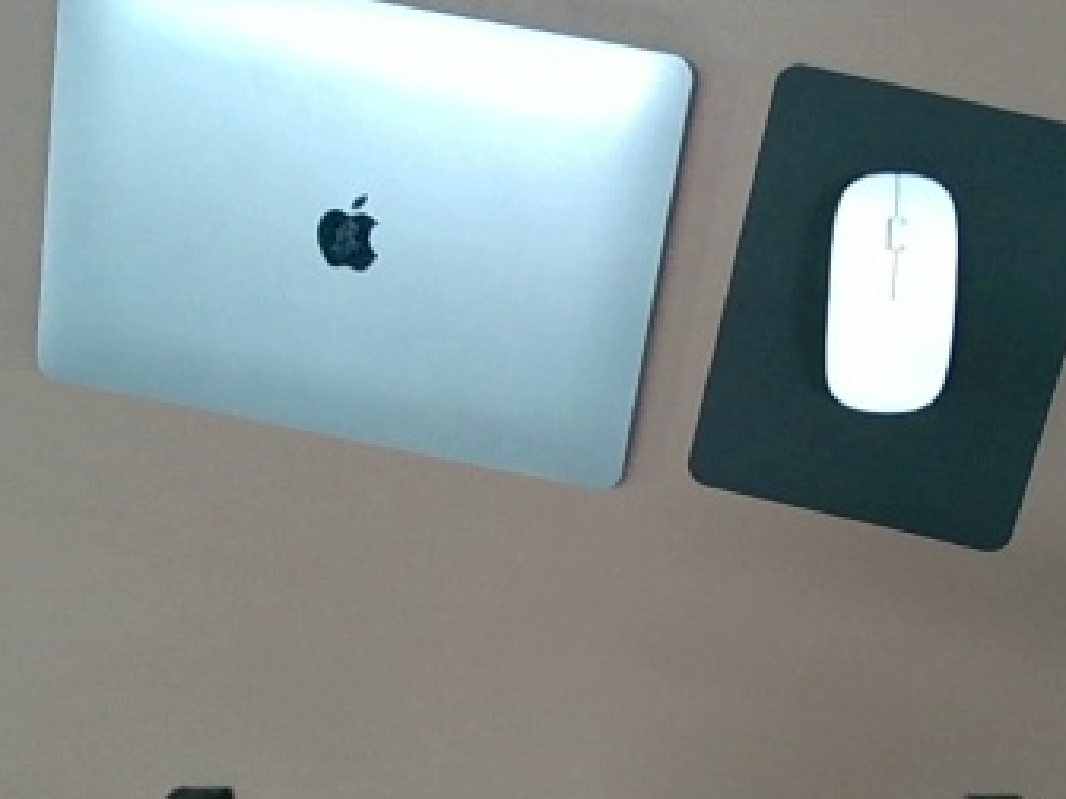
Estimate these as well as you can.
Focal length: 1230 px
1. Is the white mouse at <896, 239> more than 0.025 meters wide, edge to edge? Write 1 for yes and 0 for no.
1
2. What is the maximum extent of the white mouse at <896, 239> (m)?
0.112 meters
